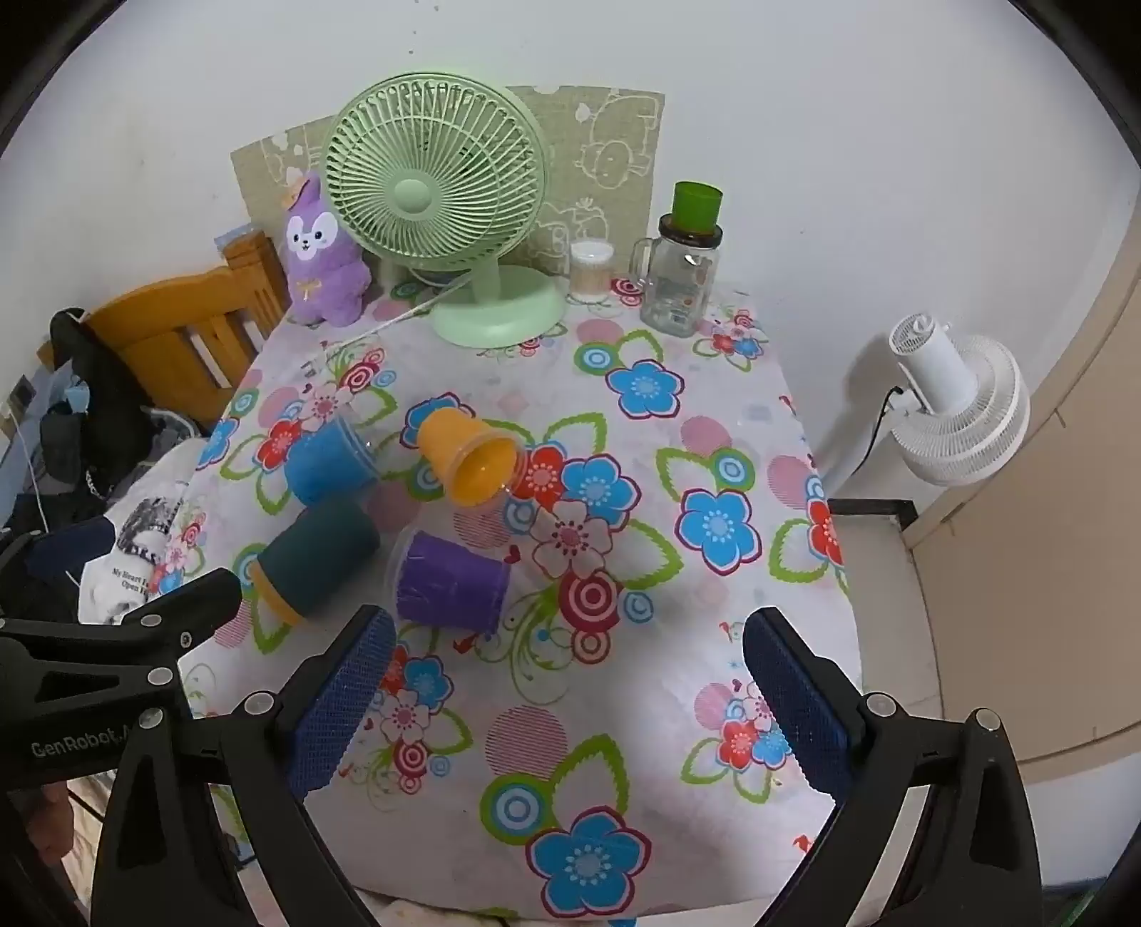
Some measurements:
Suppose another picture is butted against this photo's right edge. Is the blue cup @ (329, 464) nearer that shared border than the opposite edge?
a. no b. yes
a
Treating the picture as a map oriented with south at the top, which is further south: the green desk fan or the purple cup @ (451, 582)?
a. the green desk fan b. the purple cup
a
